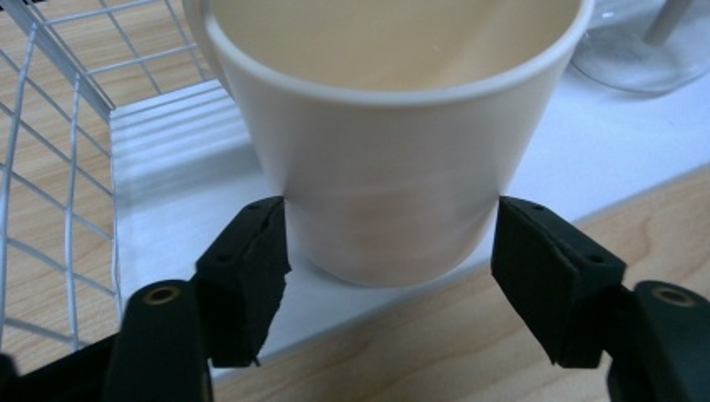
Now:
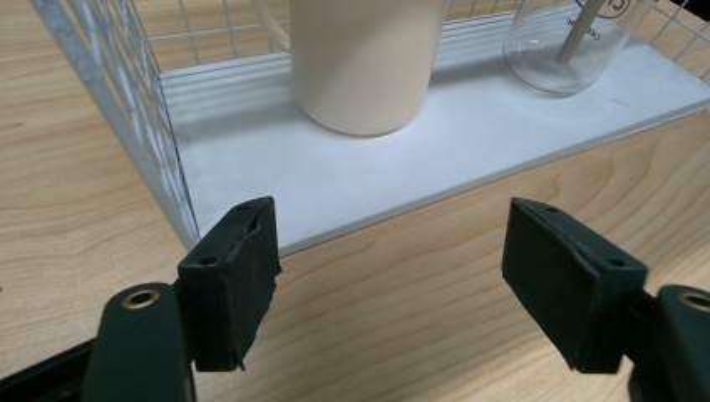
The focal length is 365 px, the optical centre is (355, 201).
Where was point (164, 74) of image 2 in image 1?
[116, 111]
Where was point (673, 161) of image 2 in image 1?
out of view
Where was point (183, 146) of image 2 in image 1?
[123, 214]
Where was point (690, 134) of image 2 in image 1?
out of view
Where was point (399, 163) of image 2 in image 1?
hidden
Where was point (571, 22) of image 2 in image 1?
out of view
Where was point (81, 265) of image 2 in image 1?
out of view
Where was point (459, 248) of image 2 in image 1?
[494, 351]
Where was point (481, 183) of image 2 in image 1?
hidden
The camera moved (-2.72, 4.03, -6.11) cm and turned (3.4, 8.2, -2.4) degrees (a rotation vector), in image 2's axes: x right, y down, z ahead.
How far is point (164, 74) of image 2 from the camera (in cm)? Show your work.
Match in image 1: (116, 111)
Lens distortion: small
Without the rotation = (116, 111) rotated by (-3.4, -8.2, 2.4) degrees = (42, 113)
Shift in x = 42 - 164 = -122 px
Pixels from centre = 42 - 355 = -313 px
Depth = (focal length * move right - pixels from centre * move ahead) / shift = (365 * (-2.72) - (-313) * (-6.11)) / (-122) = (-992.8 - 1912.43) / (-122) = -2905.23 / (-122) = 23.8 cm
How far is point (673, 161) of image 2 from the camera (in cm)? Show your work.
Match in image 1: out of view, so can't triangulate
Depth by eye ~ 25.8 cm
